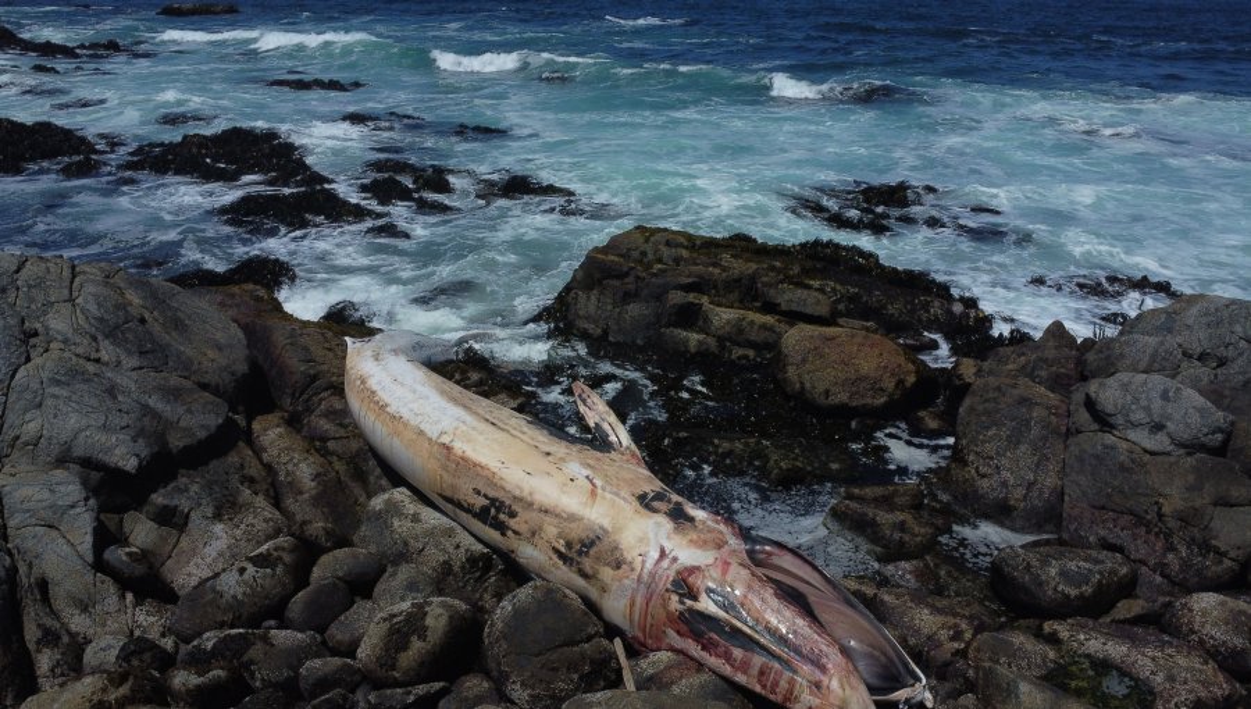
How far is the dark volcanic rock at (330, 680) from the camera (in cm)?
533.2
